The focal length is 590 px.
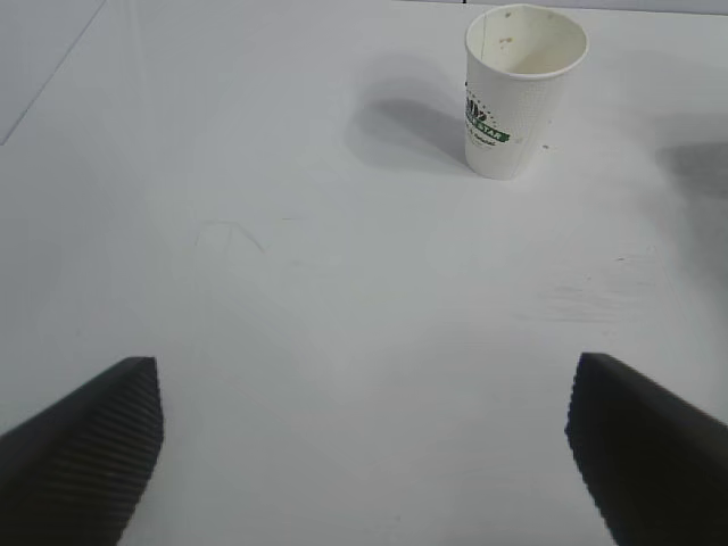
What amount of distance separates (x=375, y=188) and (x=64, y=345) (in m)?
0.25

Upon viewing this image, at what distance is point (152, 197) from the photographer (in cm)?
47.6

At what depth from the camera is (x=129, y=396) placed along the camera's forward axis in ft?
0.35

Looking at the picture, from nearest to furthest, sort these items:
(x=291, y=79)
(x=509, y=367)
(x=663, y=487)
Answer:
(x=663, y=487) < (x=509, y=367) < (x=291, y=79)

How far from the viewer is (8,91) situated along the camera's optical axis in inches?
20.97

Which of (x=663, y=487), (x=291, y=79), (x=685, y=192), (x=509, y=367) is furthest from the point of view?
(x=291, y=79)

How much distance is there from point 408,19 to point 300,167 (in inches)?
9.42

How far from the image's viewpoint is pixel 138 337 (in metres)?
0.40

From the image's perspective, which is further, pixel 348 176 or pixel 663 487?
pixel 348 176

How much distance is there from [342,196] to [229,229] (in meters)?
0.09

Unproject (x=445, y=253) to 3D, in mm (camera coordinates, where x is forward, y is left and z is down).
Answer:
(438, -55, -3)

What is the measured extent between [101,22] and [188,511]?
1.725ft

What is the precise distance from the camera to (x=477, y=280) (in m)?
0.42

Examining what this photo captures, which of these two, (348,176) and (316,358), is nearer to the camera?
(316,358)

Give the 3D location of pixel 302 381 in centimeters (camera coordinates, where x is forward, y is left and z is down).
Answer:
(37.8, 4.5, 8.0)

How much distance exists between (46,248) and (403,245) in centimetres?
26.9

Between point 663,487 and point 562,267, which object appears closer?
point 663,487

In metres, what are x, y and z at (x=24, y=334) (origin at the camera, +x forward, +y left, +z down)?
(0.402, 0.236, 0.053)

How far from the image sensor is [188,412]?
0.37 metres

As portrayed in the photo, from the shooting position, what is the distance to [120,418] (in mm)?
104

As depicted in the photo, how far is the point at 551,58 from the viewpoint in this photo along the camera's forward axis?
441 mm

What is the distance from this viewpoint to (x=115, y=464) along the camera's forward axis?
0.10 meters

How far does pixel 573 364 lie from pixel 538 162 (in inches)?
7.42
